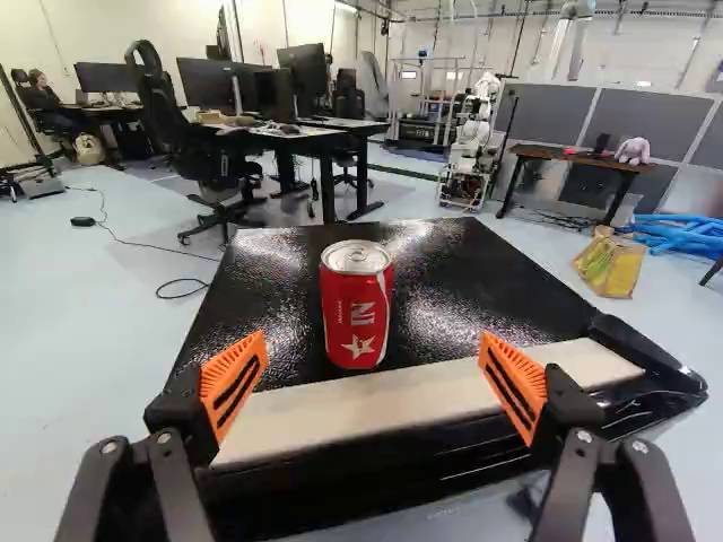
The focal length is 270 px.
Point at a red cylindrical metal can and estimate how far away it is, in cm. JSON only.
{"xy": [356, 316], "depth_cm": 21.1}
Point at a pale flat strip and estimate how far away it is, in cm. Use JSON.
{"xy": [338, 409], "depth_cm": 21.3}
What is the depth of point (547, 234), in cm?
252.2
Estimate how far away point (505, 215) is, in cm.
287.3
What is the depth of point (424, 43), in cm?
598.5
